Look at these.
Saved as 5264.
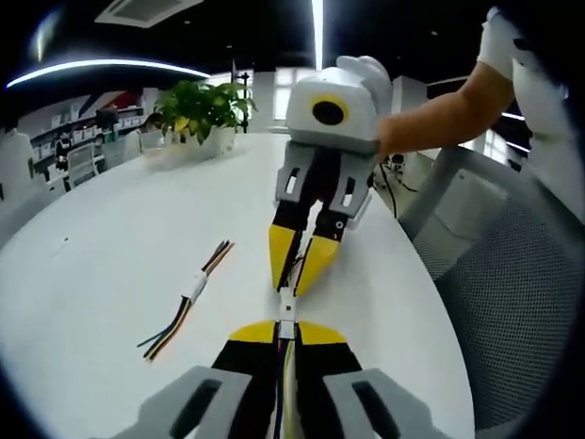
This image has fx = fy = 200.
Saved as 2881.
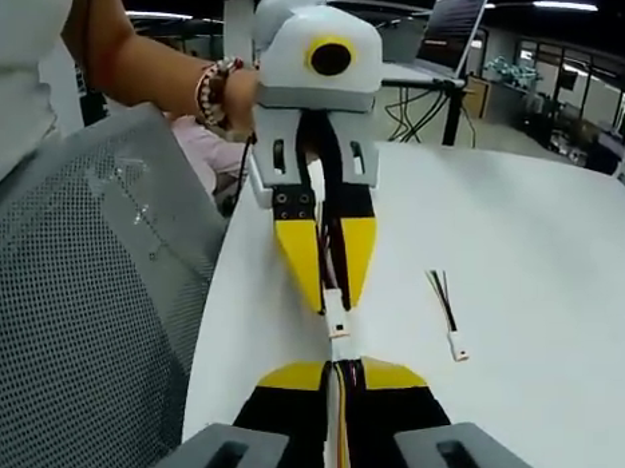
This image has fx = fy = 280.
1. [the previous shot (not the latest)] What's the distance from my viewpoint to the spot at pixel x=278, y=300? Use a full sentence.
Measured from the camera, the spot at pixel x=278, y=300 is 0.162 m away.
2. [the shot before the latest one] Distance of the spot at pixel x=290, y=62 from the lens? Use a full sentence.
The z-distance from the camera to the spot at pixel x=290, y=62 is 4.117 m.
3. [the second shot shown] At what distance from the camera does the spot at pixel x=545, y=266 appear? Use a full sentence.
The depth of the spot at pixel x=545, y=266 is 0.254 m.
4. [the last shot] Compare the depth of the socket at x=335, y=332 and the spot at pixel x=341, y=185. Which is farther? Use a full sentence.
Between the socket at x=335, y=332 and the spot at pixel x=341, y=185, the object deeper in the scene is the spot at pixel x=341, y=185.
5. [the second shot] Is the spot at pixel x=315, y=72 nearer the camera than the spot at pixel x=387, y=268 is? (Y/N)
Y
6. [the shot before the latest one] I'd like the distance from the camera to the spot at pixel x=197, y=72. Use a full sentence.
The depth of the spot at pixel x=197, y=72 is 4.134 m.
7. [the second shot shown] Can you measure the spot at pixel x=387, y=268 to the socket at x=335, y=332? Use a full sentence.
The direct distance between the spot at pixel x=387, y=268 and the socket at x=335, y=332 works out to 0.153 m.
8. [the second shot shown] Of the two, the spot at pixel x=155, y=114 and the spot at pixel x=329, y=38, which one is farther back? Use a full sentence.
Of the pair the spot at pixel x=155, y=114 and the spot at pixel x=329, y=38, the one farther out is the spot at pixel x=155, y=114.
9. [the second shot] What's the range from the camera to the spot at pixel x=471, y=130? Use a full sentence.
The z-distance from the camera to the spot at pixel x=471, y=130 is 3.333 m.
